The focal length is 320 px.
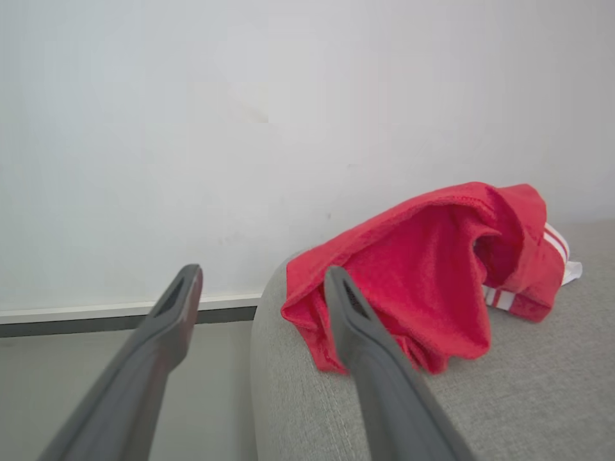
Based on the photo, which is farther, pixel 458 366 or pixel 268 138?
pixel 268 138

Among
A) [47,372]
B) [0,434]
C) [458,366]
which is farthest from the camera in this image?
[47,372]

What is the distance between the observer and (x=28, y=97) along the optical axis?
41.2 centimetres

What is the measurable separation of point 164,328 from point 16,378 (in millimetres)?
697

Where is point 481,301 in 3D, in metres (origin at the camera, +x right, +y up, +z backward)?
(0.103, -0.043, -0.196)

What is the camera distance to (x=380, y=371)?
0.071 meters

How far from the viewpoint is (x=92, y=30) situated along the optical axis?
0.401 metres

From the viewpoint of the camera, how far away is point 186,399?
51.1 centimetres

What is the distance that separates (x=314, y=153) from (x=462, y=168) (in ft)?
0.949

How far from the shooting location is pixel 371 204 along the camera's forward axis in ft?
2.060

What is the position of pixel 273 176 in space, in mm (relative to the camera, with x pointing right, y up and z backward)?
(-61, 95, -555)

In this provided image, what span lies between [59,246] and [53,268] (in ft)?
0.185

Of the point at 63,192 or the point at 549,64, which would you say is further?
the point at 549,64

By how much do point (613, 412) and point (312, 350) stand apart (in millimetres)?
175

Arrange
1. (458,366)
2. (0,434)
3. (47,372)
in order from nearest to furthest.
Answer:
(458,366) < (0,434) < (47,372)

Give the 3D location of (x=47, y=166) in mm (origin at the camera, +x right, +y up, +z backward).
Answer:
(-413, 105, -455)

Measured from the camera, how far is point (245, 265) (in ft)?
2.062

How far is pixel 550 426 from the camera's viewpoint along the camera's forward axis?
16.9 cm

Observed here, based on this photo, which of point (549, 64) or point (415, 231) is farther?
point (549, 64)

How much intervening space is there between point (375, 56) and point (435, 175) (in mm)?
245

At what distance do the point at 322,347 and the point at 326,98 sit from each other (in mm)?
412

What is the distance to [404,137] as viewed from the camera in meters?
0.579

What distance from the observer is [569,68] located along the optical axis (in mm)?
583
